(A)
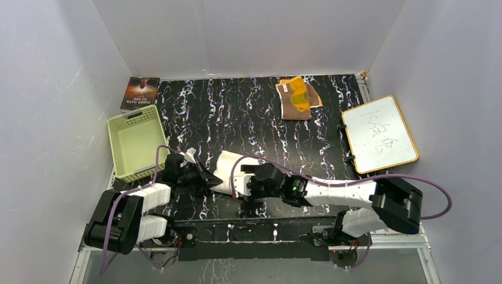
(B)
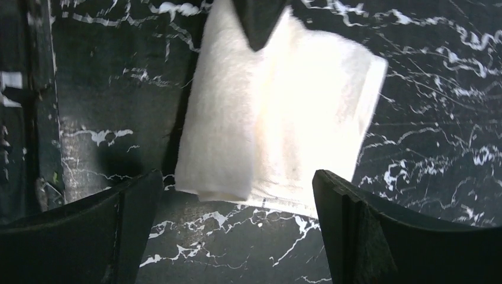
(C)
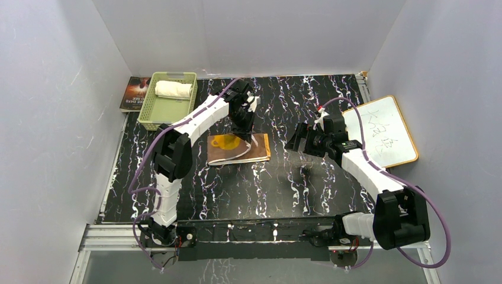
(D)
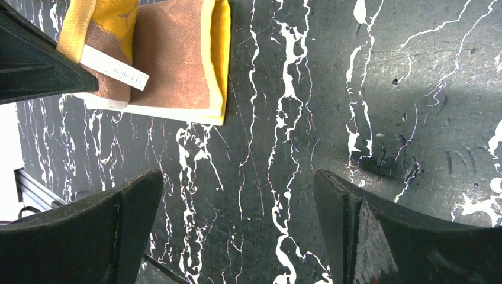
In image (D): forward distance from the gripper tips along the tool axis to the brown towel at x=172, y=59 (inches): 7
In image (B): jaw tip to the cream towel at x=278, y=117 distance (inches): 3
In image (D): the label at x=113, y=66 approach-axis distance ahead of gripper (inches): 4
